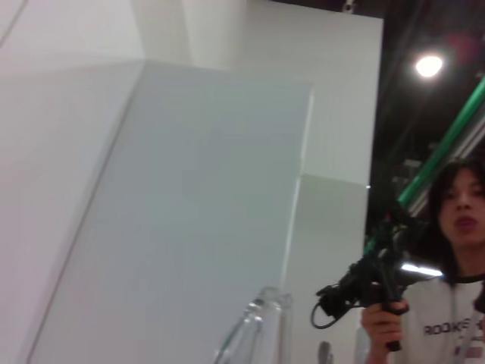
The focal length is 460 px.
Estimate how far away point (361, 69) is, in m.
2.341
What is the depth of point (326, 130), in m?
2.171
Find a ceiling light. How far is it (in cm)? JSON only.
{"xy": [428, 66], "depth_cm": 340.8}
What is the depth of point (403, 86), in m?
3.932
